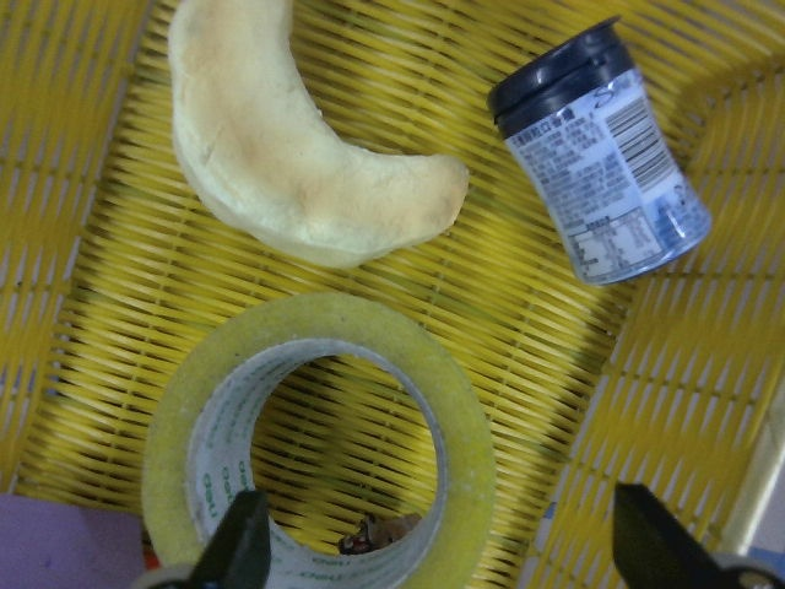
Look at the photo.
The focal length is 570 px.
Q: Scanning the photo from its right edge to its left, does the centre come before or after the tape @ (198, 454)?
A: before
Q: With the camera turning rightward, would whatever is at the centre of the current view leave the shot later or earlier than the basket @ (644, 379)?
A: earlier
